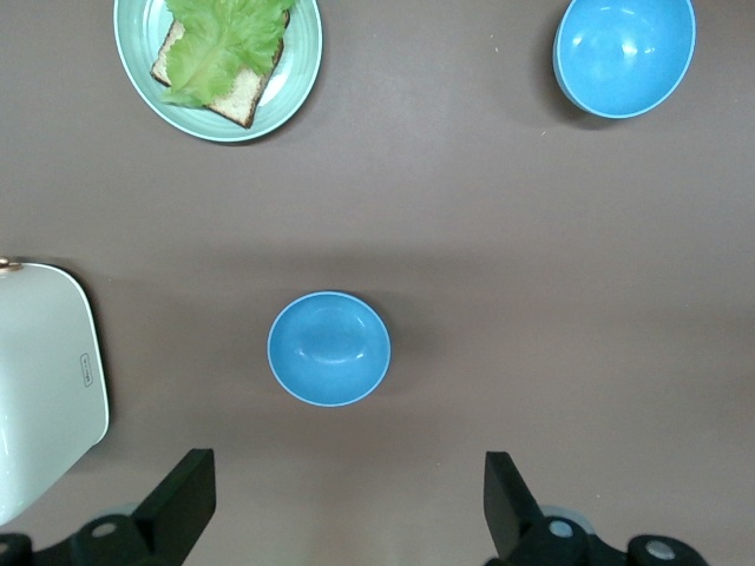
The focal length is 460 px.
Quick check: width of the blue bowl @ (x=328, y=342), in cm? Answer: About 13.4 cm
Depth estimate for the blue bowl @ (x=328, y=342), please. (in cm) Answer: About 53.7 cm
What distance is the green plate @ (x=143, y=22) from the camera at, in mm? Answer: About 444 mm
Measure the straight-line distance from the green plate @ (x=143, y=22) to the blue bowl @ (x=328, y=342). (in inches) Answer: About 14.9 in
